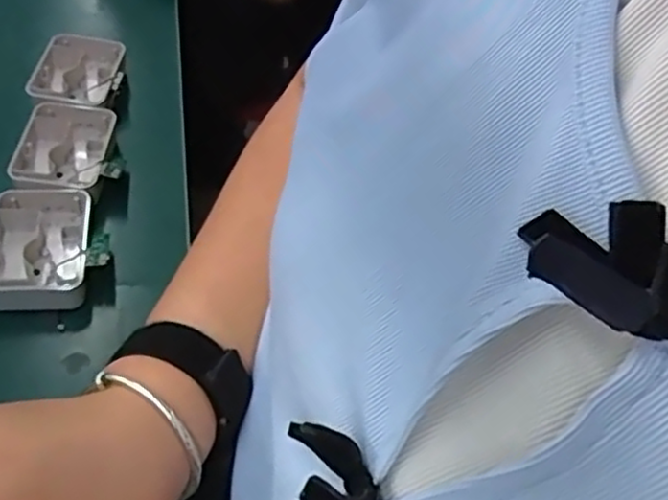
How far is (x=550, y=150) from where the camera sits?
18.9cm

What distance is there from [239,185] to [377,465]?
0.665 feet

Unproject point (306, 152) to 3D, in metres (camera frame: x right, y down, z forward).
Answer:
(-0.011, -0.037, 0.260)

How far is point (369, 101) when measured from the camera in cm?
24.3

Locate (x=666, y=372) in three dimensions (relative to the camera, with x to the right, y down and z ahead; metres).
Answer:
(0.071, 0.025, 0.168)

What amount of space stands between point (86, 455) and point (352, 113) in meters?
0.157

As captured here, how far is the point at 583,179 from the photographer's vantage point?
182mm

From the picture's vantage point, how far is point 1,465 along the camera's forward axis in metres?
0.231

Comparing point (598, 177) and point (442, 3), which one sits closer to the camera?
point (598, 177)

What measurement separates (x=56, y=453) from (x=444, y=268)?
151mm

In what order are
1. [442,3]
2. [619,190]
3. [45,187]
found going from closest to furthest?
[619,190]
[442,3]
[45,187]

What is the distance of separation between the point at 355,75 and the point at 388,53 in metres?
0.015

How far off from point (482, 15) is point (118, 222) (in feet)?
1.996

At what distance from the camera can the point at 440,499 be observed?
0.615 feet

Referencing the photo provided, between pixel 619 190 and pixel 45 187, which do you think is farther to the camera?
pixel 45 187

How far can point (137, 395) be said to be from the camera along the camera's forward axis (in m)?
0.291

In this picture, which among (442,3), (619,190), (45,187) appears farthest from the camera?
(45,187)

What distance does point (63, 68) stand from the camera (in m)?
0.833

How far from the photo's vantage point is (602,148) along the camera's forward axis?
0.181 metres

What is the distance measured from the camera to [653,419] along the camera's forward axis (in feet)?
0.551

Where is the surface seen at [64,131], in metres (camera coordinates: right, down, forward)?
(-0.310, -0.135, 0.756)

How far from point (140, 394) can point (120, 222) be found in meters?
0.496
